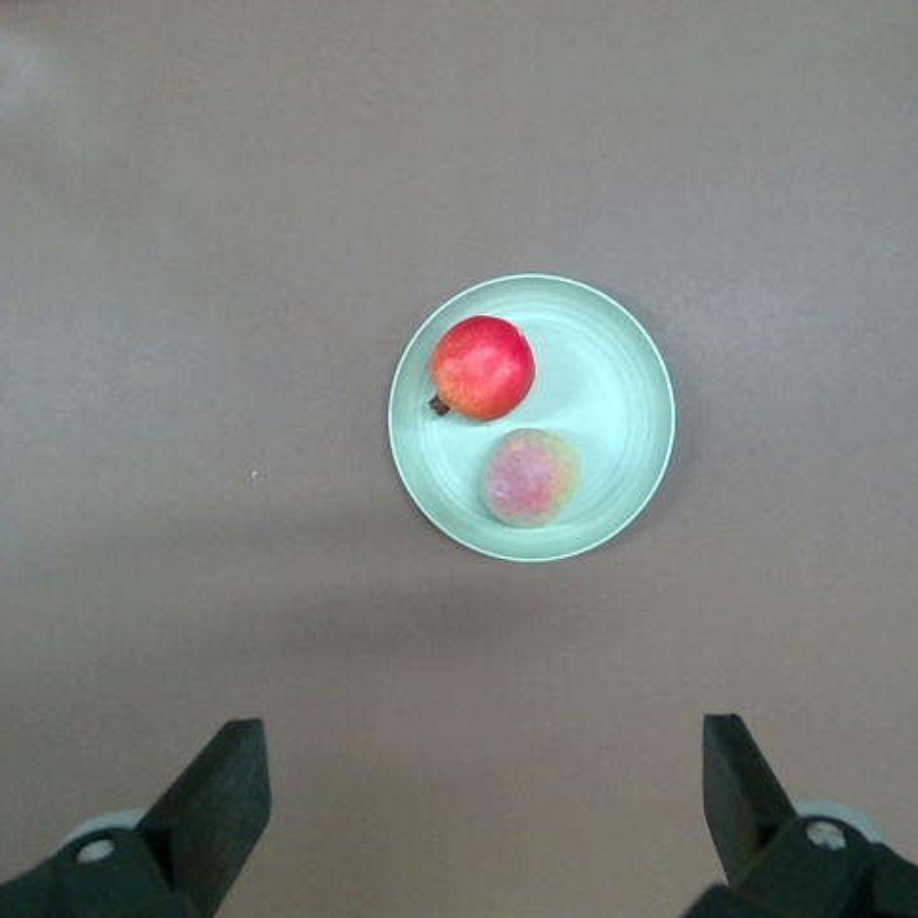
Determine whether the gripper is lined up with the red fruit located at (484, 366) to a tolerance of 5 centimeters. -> no
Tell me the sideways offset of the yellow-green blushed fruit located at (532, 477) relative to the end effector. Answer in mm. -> 13 right
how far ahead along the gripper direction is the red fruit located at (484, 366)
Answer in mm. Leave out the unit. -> 386
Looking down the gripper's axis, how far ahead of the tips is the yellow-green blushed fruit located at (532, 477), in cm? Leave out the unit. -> 38.7
